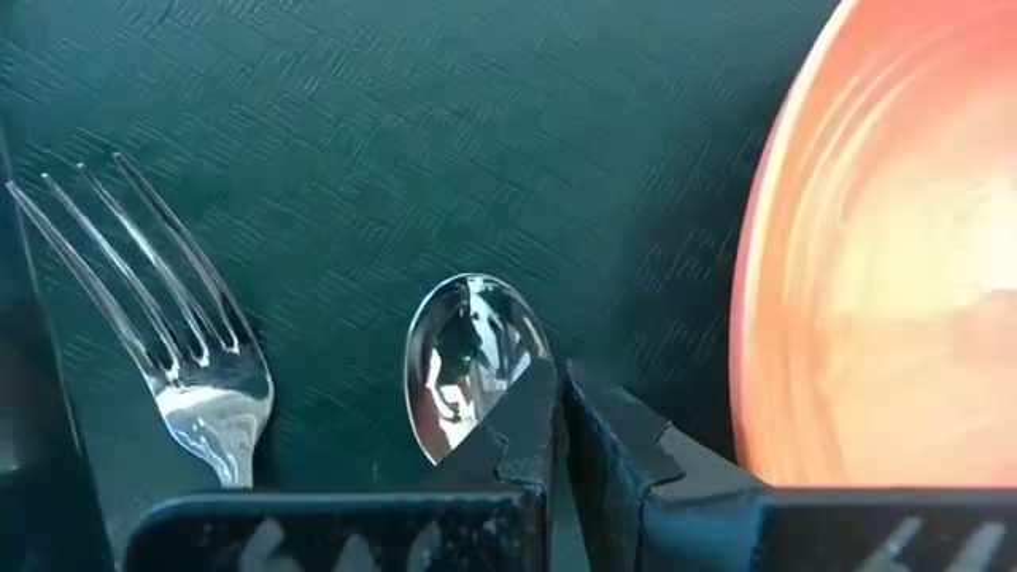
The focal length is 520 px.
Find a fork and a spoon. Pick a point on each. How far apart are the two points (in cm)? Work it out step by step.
Fork: at (202, 366), depth ~ 12.7 cm
Spoon: at (474, 336), depth ~ 13.3 cm
Difference in the image plane ~ 6.7 cm
Depth difference = 13.3 - 12.7 = 0.6 cm
Straight-line distance = sqrt(difference in the image plane**2 + depth difference**2) = sqrt(6.7**2 + 0.6**2) = 6.7 cm
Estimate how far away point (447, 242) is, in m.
0.141
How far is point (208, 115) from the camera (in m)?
0.133
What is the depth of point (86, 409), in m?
0.123
